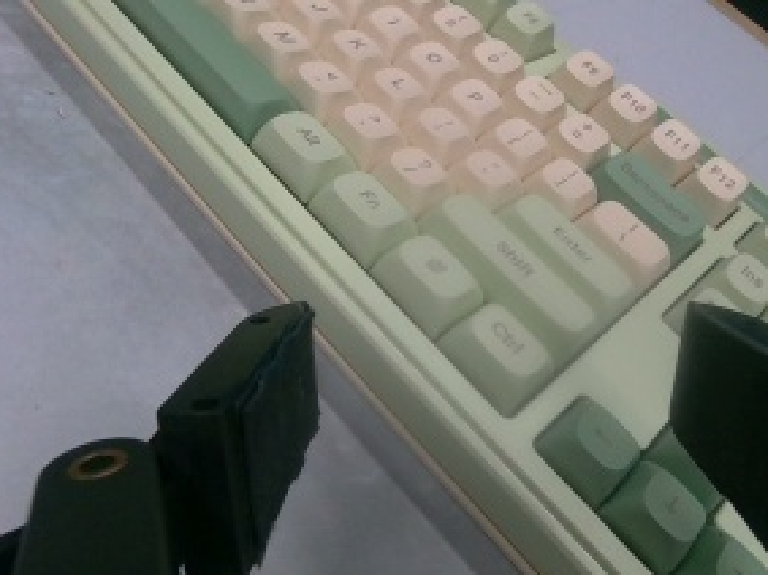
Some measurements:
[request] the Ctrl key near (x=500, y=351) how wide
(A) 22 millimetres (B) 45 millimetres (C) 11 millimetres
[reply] A
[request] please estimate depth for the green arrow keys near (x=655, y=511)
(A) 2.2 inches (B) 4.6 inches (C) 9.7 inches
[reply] B
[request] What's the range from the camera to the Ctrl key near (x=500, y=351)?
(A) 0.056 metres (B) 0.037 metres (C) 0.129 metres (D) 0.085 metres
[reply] C
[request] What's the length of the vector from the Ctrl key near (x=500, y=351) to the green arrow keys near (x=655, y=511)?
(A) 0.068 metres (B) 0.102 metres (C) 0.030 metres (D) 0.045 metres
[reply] D
